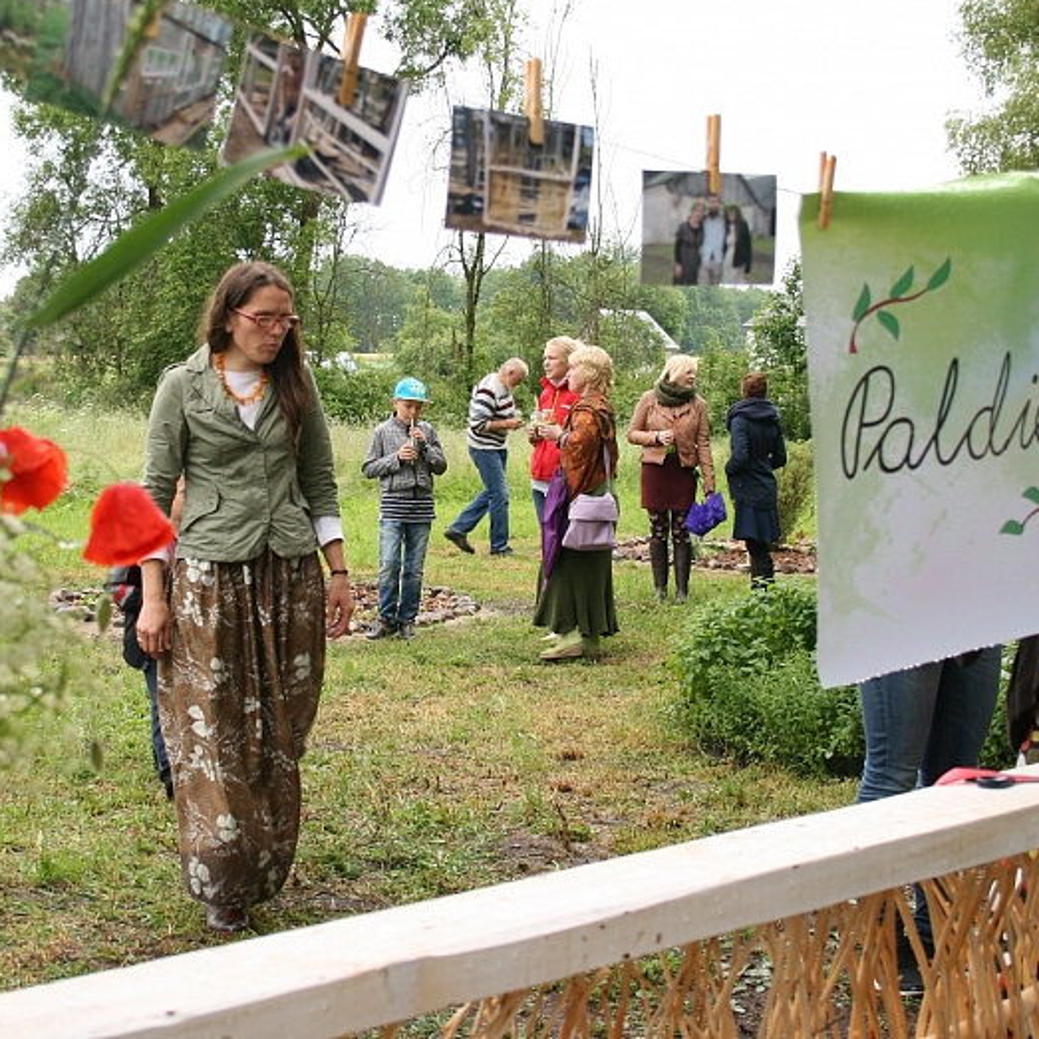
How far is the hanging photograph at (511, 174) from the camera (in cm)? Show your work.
Edge pixels: (449, 166), (592, 181)
Actual span ≈ 23.4 cm
Span in the image = √((592 - 449)² + (181 - 166)²) = 144 px
Focal length ≈ 1490 px
Depth = focal length · actual span / span in the image = 1490 · 23.4 / 144 = 242.1 cm
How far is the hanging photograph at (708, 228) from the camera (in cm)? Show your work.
Edge pixels: (641, 227), (775, 227)
Actual span ≈ 23.5 cm
Span in the image = 775 - 641 = 134 px
Depth = focal length · actual span / span in the image = 1490 · 23.5 / 134 = 261.3 cm
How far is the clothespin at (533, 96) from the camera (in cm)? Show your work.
Edge pixels: (532, 57), (535, 145)
Actual span ≈ 13.9 cm
Span in the image = √((535 - 532)² + (145 - 57)²) = 88 px
Depth = focal length · actual span / span in the image = 1490 · 13.9 / 88 = 235.4 cm
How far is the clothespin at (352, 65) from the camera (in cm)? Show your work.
Edge pixels: (358, 11), (342, 105)
Actual span ≈ 13.5 cm
Span in the image = √((358 - 342)² + (105 - 11)²) = 95 px
Depth = focal length · actual span / span in the image = 1490 · 13.5 / 95 = 211.7 cm
